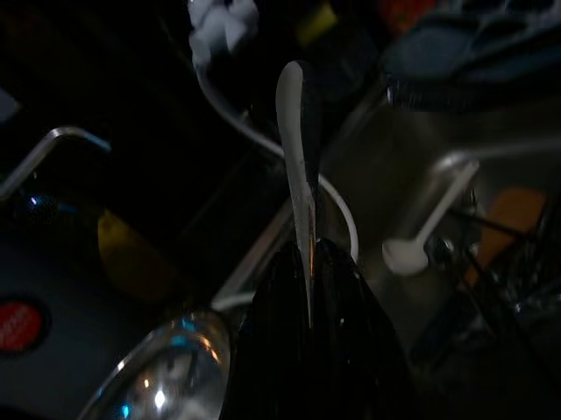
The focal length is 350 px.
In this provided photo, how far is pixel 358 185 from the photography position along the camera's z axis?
0.57 metres

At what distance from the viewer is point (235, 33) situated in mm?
344

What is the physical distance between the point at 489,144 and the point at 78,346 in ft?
2.17

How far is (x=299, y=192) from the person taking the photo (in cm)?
10.3

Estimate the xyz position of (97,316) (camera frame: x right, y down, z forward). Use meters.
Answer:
(-0.167, 0.096, 0.315)

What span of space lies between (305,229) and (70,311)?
0.29 meters

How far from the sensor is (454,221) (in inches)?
23.17

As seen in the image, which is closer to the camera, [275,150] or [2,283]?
[2,283]

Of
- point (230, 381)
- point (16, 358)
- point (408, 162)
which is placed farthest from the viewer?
point (408, 162)

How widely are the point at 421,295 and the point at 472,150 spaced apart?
292mm

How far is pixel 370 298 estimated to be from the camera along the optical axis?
0.08 m

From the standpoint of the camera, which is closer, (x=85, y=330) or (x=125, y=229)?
(x=85, y=330)

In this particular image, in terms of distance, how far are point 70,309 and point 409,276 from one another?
0.47 metres

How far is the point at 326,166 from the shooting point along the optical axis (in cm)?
54.2

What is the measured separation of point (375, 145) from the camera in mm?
587

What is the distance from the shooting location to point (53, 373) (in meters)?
0.28

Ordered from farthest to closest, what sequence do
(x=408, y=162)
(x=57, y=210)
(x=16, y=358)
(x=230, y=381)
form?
(x=408, y=162), (x=57, y=210), (x=16, y=358), (x=230, y=381)

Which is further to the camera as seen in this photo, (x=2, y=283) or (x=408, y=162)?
(x=408, y=162)

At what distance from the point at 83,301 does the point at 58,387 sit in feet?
0.23

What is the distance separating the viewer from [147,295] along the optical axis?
471mm

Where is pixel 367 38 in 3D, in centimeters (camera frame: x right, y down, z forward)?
(16.1, -32.1, 64.8)

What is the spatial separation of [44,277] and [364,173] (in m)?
0.46

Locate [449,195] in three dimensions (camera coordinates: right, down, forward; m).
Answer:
(0.302, -0.028, 0.626)
